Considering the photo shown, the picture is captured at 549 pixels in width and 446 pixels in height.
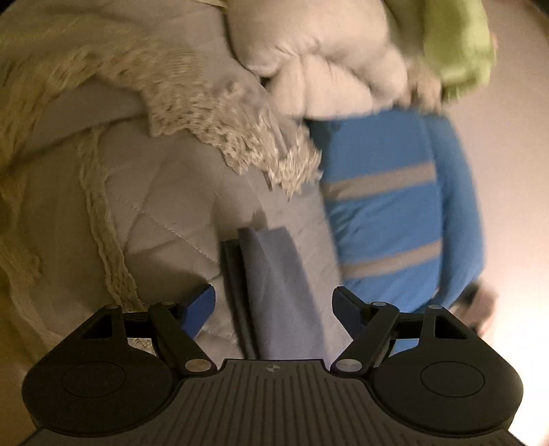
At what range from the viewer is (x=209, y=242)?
0.563 ft

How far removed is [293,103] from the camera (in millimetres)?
371

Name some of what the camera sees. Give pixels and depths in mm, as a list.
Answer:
- crochet throw (192, 113): 162 mm

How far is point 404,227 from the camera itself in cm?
56.8

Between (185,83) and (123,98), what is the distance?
0.05 meters

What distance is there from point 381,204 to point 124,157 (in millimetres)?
550

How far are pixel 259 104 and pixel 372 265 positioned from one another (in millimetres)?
472

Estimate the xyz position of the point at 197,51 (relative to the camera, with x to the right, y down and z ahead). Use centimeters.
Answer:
(-5.9, -13.9, 15.7)

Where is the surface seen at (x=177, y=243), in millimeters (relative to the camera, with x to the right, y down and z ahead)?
(-58, 7, 147)

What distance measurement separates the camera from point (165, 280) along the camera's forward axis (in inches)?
5.28

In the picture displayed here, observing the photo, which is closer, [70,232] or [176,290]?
[70,232]

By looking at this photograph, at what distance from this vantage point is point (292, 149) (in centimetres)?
33.4

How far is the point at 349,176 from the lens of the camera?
1.804ft

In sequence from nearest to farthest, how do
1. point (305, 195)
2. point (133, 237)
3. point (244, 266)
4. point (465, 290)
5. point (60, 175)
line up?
1. point (60, 175)
2. point (133, 237)
3. point (244, 266)
4. point (305, 195)
5. point (465, 290)

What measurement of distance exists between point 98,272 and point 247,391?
98 millimetres

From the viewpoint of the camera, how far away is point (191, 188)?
164 millimetres

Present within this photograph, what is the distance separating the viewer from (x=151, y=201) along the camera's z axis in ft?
0.44

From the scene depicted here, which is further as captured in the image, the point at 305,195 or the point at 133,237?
the point at 305,195
